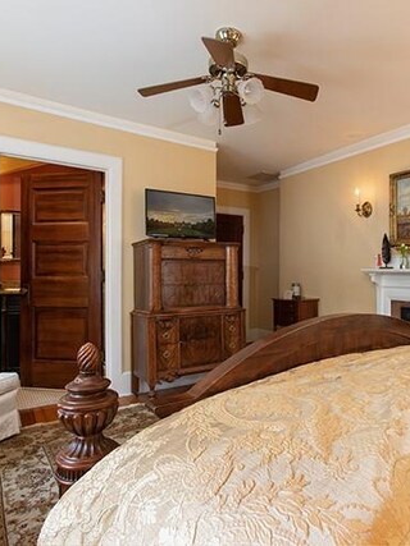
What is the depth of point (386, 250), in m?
3.99
